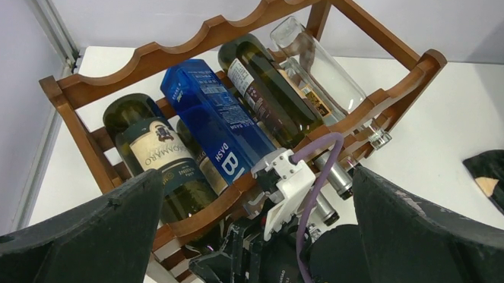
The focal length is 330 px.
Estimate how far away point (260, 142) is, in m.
0.410
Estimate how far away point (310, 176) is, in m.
0.302
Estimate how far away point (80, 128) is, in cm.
34.0
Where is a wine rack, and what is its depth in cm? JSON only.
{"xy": [74, 91], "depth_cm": 35.1}
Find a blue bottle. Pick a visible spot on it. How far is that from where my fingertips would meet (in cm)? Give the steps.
Where the fingertips would meet: at (257, 175), depth ~ 14.9 cm
Blue bottle: at (232, 139), depth ~ 39.5 cm
Forward = object depth - fingertip depth = 39.5 - 14.9 = 24.6 cm
Right of the fingertips ~ -3.3 cm
Down from the fingertips ~ -1.2 cm
Straight-line distance = sqrt(forward**2 + right**2 + down**2) = sqrt(24.6**2 + (-3.3)**2 + (-1.2)**2) = 24.8 cm
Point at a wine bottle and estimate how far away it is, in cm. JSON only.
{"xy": [150, 146], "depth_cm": 37.5}
